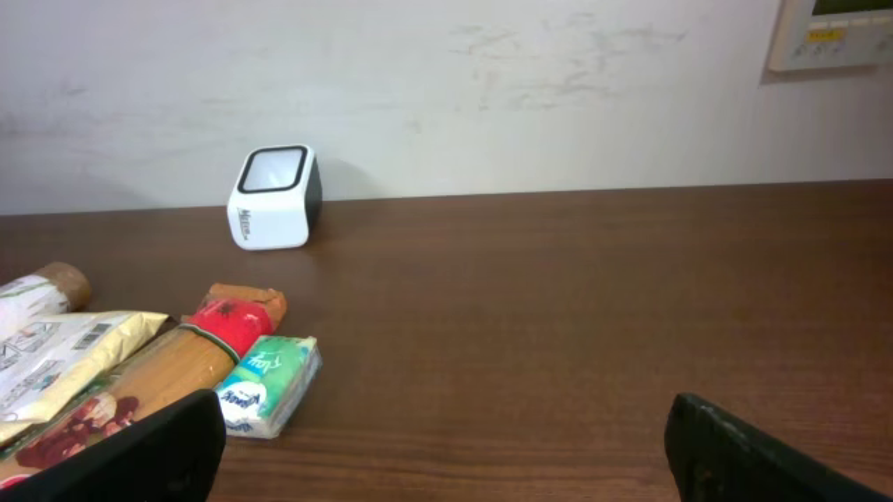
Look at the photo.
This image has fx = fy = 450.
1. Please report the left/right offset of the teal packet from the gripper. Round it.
Left by 5 in
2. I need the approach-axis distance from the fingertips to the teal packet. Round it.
Approximately 6 in
